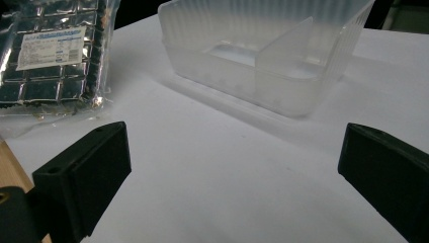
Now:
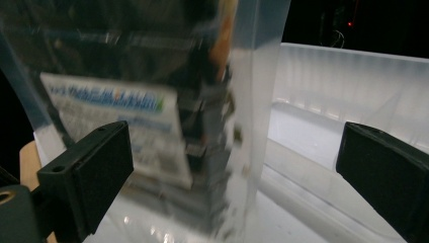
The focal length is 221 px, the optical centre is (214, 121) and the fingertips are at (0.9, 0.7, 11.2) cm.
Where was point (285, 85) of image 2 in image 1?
[228, 31]
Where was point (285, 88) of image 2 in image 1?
[228, 33]
